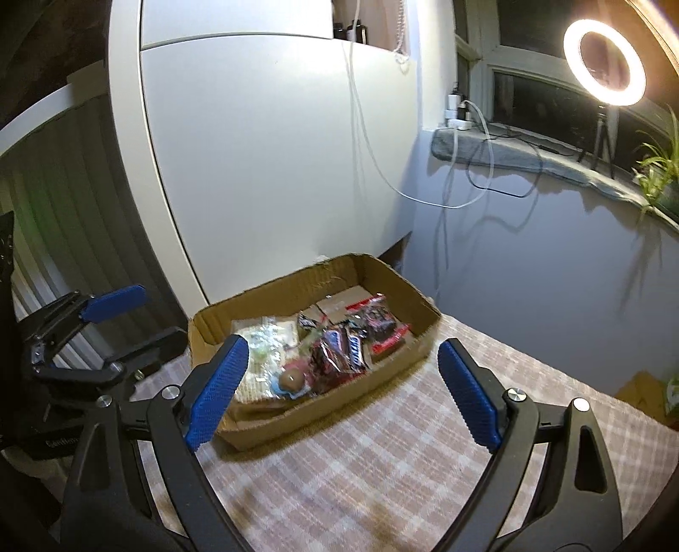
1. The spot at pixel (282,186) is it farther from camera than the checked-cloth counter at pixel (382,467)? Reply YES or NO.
YES
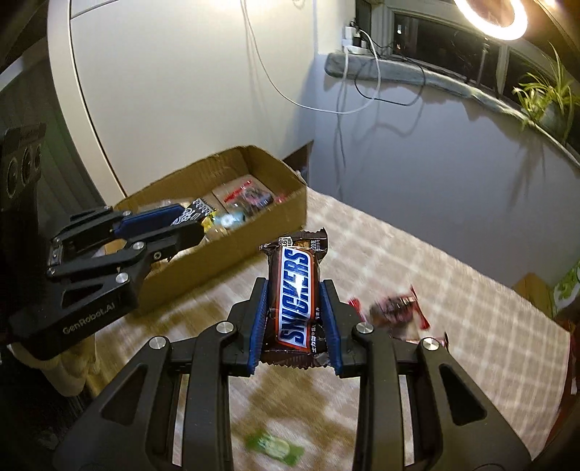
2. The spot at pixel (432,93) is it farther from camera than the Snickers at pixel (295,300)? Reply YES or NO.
YES
